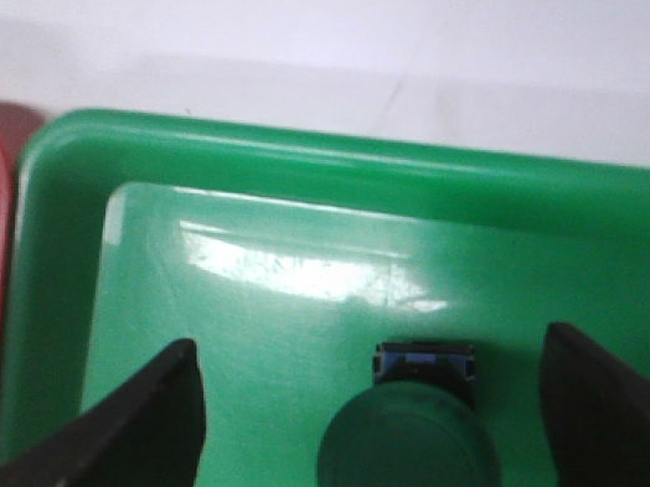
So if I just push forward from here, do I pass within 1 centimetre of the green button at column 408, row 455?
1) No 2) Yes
1
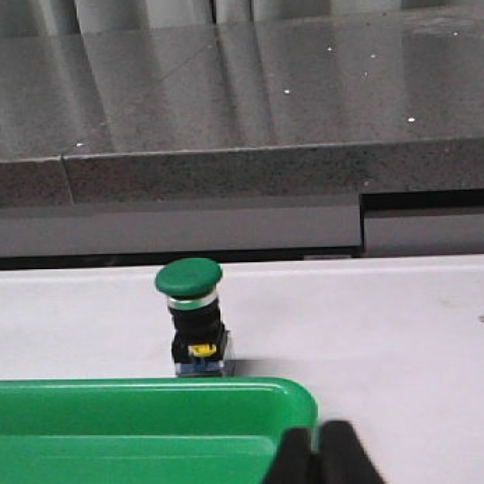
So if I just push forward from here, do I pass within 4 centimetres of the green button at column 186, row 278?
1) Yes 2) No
2
